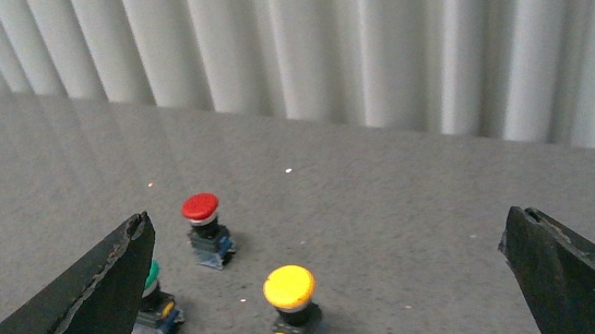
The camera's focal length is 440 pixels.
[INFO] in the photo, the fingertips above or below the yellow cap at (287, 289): above
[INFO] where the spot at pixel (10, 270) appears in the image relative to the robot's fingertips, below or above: below
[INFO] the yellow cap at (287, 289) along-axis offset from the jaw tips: 14.2 centimetres
